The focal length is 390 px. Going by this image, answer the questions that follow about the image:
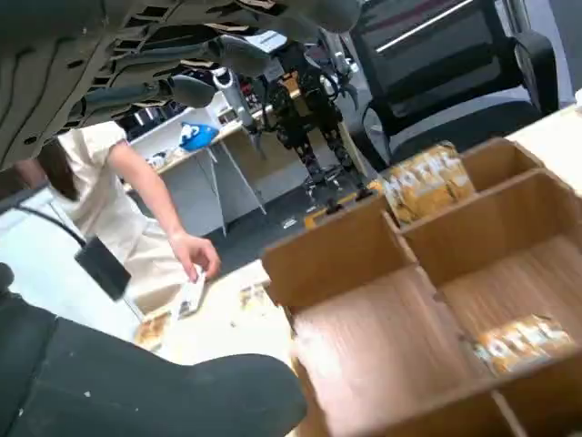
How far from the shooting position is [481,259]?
259 mm

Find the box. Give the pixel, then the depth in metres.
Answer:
(348, 263), 0.285 metres

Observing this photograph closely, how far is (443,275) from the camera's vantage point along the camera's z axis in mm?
262

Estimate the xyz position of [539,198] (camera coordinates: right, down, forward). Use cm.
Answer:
(15.1, -1.2, 24.5)

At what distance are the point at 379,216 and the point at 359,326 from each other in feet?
0.25

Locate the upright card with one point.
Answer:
(426,182)

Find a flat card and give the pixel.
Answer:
(522, 340)

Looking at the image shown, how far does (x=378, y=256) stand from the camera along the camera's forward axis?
283 mm

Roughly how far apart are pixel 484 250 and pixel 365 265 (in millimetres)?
77

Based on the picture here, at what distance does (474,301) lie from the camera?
0.805 ft

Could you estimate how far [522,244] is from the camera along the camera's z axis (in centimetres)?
25.6

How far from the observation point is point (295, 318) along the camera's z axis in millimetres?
290

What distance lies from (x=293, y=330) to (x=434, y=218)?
12.3 cm

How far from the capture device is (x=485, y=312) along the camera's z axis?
0.24m

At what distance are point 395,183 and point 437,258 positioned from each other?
0.182 feet

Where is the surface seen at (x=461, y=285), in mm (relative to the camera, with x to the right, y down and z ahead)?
(110, 43, 258)

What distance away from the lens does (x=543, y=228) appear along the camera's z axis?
252mm
